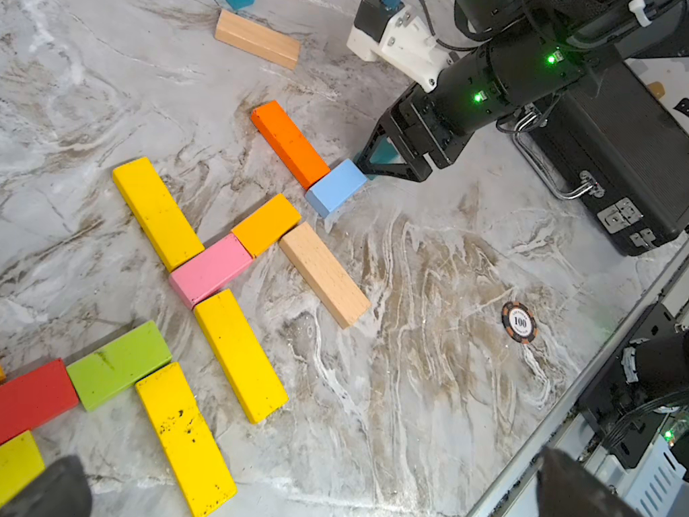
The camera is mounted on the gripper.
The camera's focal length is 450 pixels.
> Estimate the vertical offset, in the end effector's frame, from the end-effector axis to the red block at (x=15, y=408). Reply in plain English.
The gripper should go 12.8cm down.
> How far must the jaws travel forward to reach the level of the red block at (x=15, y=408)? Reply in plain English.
About 13.2cm.
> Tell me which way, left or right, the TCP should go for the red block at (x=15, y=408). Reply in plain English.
Hmm, left.
